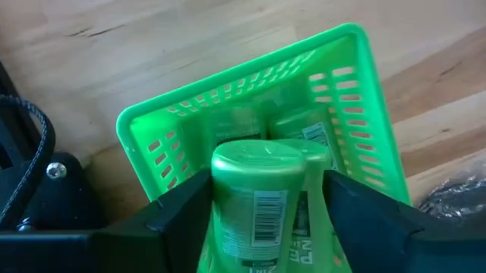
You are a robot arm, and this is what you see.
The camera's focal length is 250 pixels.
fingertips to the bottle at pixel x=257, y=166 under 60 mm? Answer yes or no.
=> yes
